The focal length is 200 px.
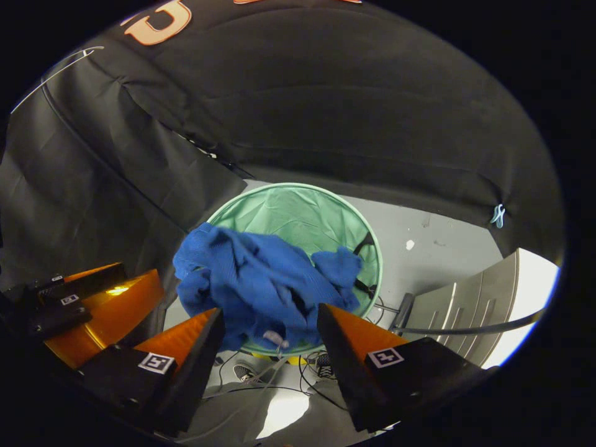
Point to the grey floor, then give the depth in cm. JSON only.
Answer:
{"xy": [424, 254], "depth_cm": 72.9}

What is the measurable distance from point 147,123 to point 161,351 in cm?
73.3

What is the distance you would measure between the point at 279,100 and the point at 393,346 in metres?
0.569

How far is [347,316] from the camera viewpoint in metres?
0.126

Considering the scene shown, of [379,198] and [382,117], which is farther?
[379,198]

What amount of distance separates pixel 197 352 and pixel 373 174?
2.471ft

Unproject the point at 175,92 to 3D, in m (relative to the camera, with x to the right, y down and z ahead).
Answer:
(-0.332, -0.447, 0.377)

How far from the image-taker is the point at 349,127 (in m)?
0.505

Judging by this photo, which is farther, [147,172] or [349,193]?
[349,193]

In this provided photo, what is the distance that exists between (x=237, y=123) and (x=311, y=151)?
0.264m

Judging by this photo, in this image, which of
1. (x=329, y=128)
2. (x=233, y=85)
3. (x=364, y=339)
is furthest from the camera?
(x=329, y=128)

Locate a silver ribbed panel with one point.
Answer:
[462,310]

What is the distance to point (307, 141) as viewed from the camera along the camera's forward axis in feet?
1.897

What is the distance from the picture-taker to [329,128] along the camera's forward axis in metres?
0.512

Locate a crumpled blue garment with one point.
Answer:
[254, 279]

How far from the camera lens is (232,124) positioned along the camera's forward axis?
21.22 inches

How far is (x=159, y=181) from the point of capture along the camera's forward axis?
2.031 ft

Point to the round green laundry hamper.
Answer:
(301, 215)

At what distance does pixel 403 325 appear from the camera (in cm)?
58.2

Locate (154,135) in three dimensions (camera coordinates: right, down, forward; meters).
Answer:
(-0.477, -0.358, 0.493)

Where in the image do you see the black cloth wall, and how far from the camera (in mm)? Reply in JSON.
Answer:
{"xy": [331, 112], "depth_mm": 461}

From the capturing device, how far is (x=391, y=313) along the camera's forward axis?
25.66 inches
